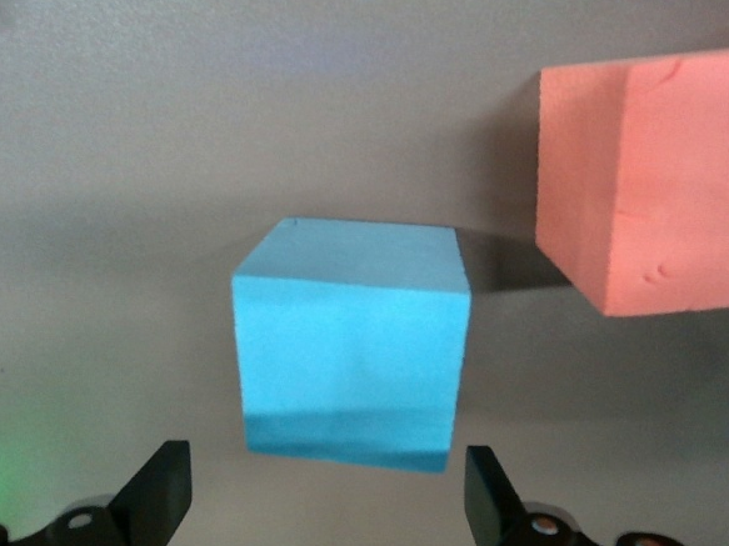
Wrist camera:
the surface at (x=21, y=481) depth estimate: 23 centimeters
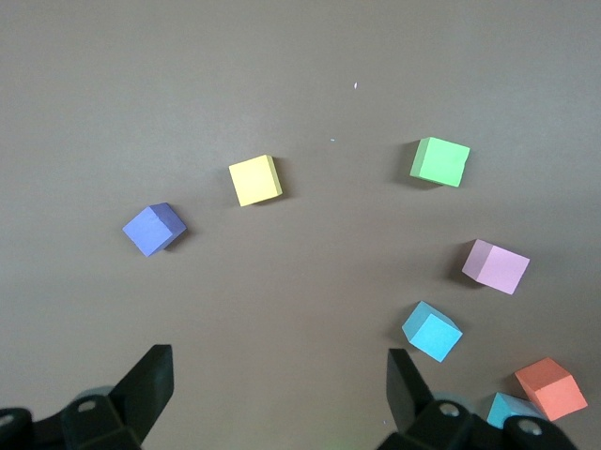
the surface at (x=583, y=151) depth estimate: 57 centimeters
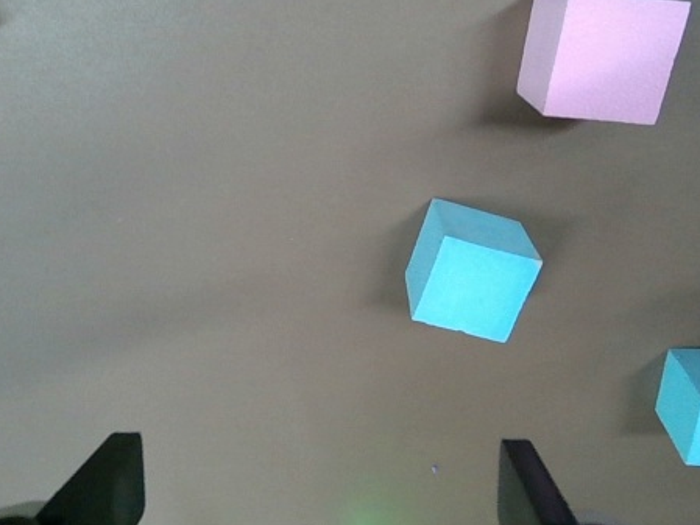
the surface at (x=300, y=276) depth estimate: 42 centimeters
